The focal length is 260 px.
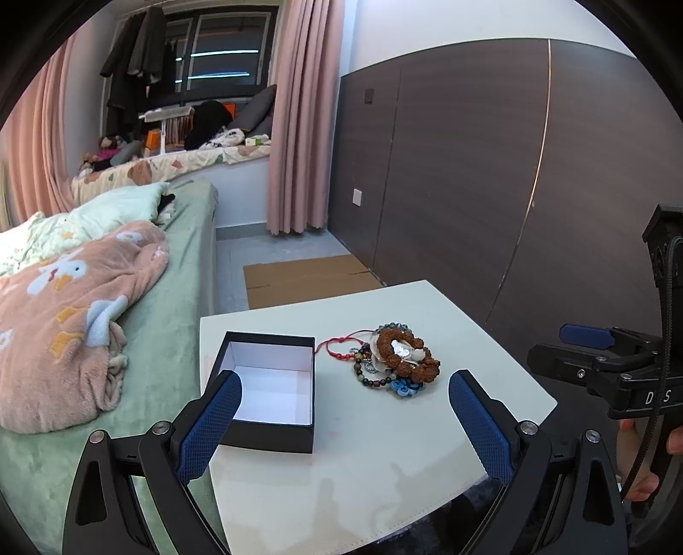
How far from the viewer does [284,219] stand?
1.657m

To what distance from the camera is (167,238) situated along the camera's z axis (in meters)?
0.644

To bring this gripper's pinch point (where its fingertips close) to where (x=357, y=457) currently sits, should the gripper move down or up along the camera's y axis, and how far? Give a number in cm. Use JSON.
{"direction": "down", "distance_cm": 12.7}

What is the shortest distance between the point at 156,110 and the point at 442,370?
2.060 meters

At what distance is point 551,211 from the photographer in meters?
0.505

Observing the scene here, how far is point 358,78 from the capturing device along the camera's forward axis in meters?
1.163

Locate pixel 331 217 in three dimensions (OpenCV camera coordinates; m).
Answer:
(-0.089, -0.579, 1.855)

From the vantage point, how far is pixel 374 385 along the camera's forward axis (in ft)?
1.007

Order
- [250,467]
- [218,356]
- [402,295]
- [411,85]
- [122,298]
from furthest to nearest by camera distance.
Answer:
[411,85]
[402,295]
[122,298]
[218,356]
[250,467]

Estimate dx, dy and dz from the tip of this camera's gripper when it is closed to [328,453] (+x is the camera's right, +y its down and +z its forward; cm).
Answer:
(-1.5, 12.3, 10.2)

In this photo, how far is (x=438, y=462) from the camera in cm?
22.6

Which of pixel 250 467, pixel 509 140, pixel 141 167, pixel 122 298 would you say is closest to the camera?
pixel 250 467

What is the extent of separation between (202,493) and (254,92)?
280.3 centimetres

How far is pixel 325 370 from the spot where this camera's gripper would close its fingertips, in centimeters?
20.6

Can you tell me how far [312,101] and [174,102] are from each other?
4.975 ft

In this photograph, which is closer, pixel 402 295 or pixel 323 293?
pixel 402 295

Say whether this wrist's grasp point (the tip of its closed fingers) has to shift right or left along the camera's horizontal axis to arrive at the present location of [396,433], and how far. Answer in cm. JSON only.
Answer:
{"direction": "right", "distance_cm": 5.8}

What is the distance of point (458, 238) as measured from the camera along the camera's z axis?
2.789 feet

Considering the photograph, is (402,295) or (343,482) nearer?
(343,482)

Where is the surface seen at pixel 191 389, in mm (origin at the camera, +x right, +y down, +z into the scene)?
(-193, 116, 278)

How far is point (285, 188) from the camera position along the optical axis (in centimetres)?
153.5

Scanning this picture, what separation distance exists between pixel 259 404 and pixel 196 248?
1.738 feet

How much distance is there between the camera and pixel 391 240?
1233mm

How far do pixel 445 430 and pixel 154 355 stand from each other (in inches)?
15.59

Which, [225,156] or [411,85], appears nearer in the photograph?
[411,85]

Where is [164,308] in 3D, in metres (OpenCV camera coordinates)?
(-0.318, 0.020, 0.388)

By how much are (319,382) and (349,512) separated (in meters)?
0.163
